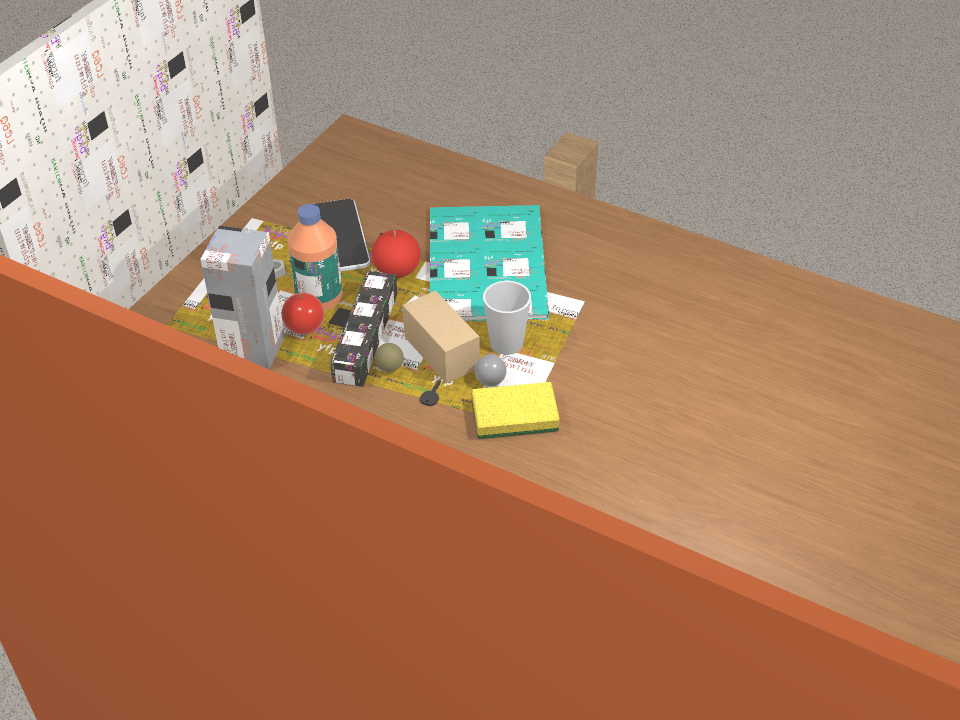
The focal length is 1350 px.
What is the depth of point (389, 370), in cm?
183.1
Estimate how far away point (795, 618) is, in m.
0.996
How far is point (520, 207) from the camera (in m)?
2.083
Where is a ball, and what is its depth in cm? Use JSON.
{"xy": [389, 357], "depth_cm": 182.0}
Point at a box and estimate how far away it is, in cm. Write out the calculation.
Pixel: (364, 329)
Edges: (347, 322), (382, 334)
Span in the image = √((382 - 347)² + (334 - 322)²) = 37 px
Actual span ≈ 5.1 cm
Distance = focal length × actual span / span in the image = 1350 × 5.1 / 37 = 186.1 cm
